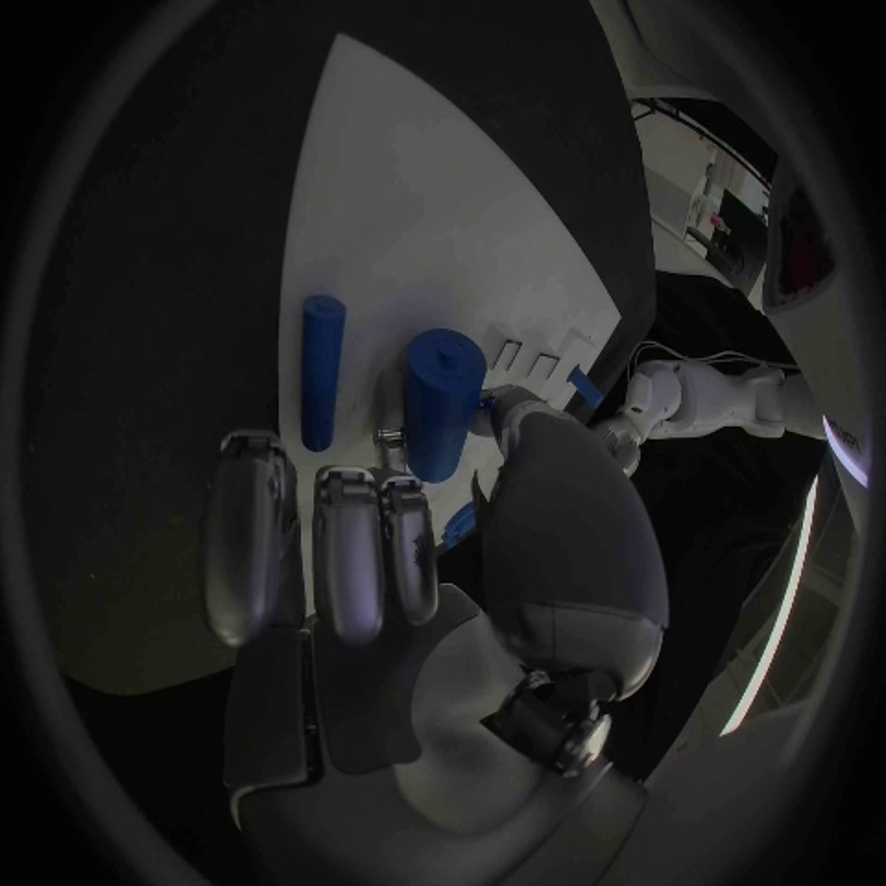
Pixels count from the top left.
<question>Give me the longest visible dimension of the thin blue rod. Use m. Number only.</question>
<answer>0.052</answer>
